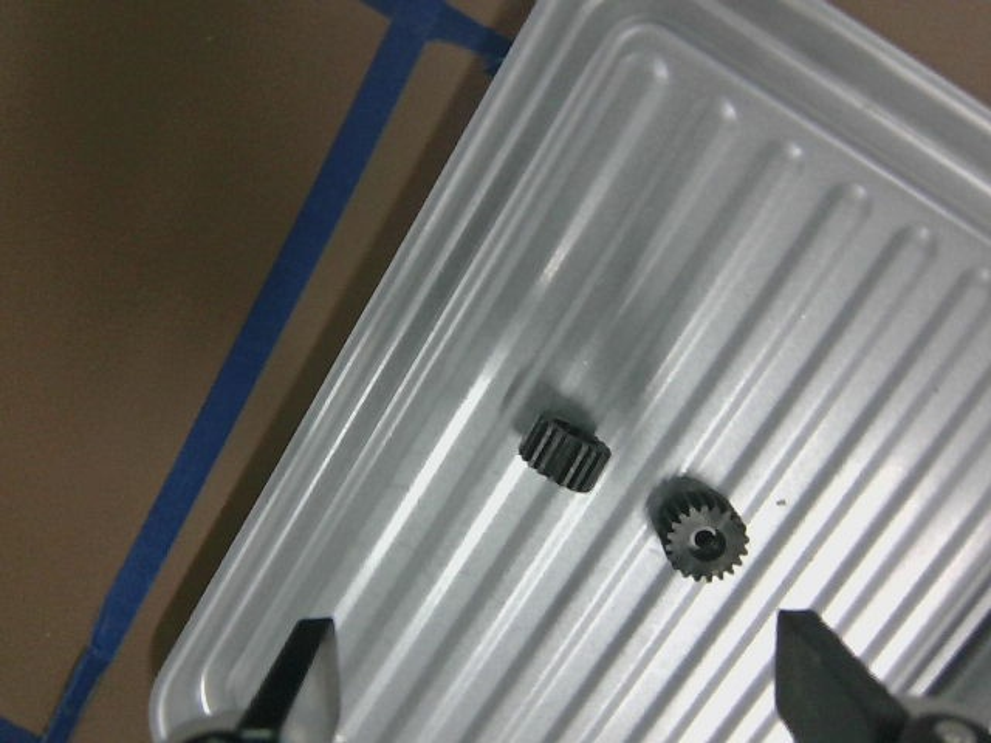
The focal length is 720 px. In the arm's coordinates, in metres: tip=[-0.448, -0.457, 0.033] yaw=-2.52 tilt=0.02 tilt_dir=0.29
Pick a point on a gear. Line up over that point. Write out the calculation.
Gear: at (703, 534)
Where the gripper would land: (545, 566)
Offset right in the picture ≈ 0.041 m
Offset up in the picture ≈ 0.011 m
Picture right, in the arm's axes = (cos(yaw), sin(yaw)) = (cos(-2.52), sin(-2.52)) = (-0.813, -0.582)
Picture up, in the arm's axes = (-sin(yaw), cos(yaw)) = (0.582, -0.813)
Move = offset right * picture right + offset up * picture up = 0.041 * (-0.813, -0.582) + 0.011 * (0.582, -0.813) = (-0.027, -0.033) m
Goal = tip + move = (-0.448, -0.457) + (-0.027, -0.033) = (-0.475, -0.490) m
Distance to move = sqrt((-0.027)^2 + (-0.033)^2) = 0.043 m
Lined up before moving (within 0.02 m)? 0.043 >= 0.02, so no
